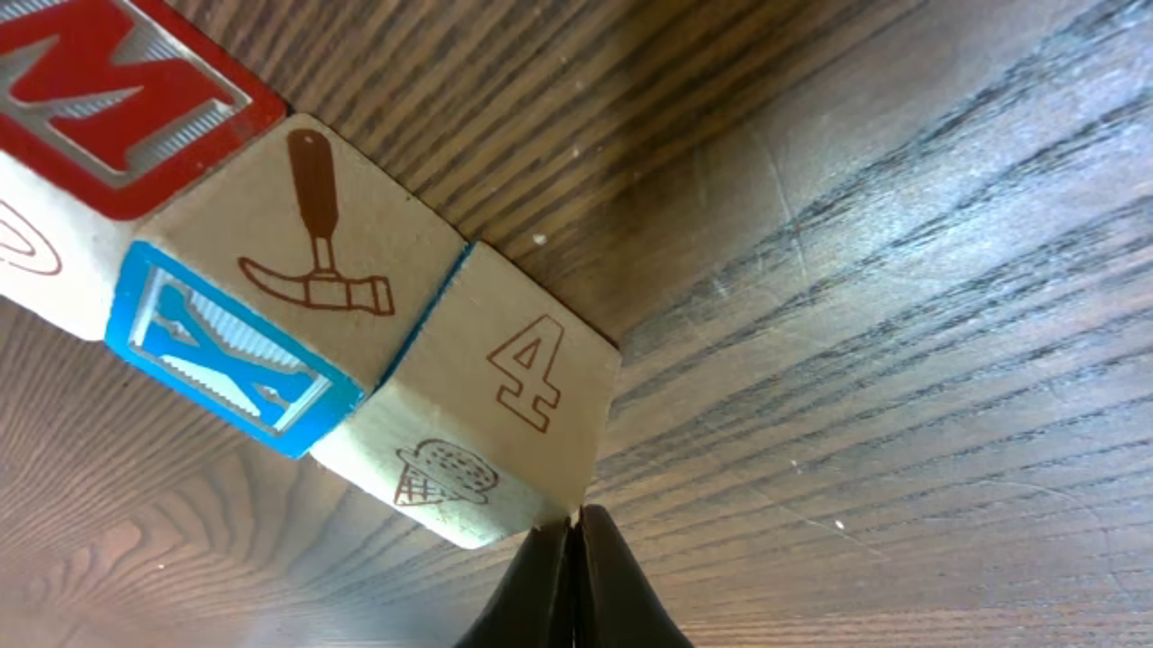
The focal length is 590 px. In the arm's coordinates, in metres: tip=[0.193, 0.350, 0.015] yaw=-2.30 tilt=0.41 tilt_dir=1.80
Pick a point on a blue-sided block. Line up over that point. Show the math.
Blue-sided block: pixel (186, 332)
Going straight down, the gripper lands at: (602, 417)
Error right in the picture ~ -0.047 m
Error up in the picture ~ 0.041 m
Picture right, in the arm's axes = (cos(yaw), sin(yaw)) = (cos(-2.30), sin(-2.30)) = (-0.666, -0.746)
Picture up, in the arm's axes = (-sin(yaw), cos(yaw)) = (0.746, -0.666)
Move = error right * picture right + error up * picture up = -0.047 * (-0.666, -0.746) + 0.041 * (0.746, -0.666) = (0.062, 0.008) m
New position = tip + move = (0.193, 0.350) + (0.062, 0.008) = (0.255, 0.358) m
Length of the move = sqrt(0.062**2 + 0.008**2) = 0.063 m
Lined up before moving (within 0.02 m)? 0.063 >= 0.02, so no
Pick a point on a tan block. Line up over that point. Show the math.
Tan block: pixel (465, 443)
Going straight down, the gripper lands at: (602, 417)
Error right in the picture ~ -0.013 m
Error up in the picture ~ 0.026 m, ignoring height (the point only appears below the landing spot because of the viewpoint)
Picture right, in the arm's axes = (cos(yaw), sin(yaw)) = (cos(-2.30), sin(-2.30)) = (-0.666, -0.746)
Picture up, in the arm's axes = (-sin(yaw), cos(yaw)) = (0.746, -0.666)
Move = error right * picture right + error up * picture up = -0.013 * (-0.666, -0.746) + 0.026 * (0.746, -0.666) = (0.028, -0.008) m
New position = tip + move = (0.193, 0.350) + (0.028, -0.008) = (0.221, 0.342) m
Length of the move = sqrt(0.028**2 + (-0.008)**2) = 0.029 m
Lined up before moving (within 0.02 m)? 0.029 >= 0.02, so no
